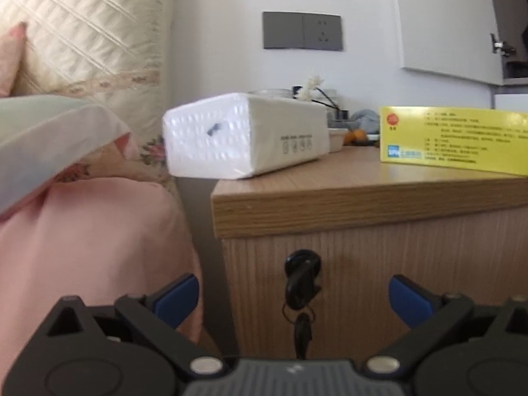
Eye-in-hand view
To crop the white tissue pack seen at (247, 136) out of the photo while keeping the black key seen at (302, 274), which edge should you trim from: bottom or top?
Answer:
Top
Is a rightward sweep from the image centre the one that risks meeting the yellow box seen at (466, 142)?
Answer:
Yes
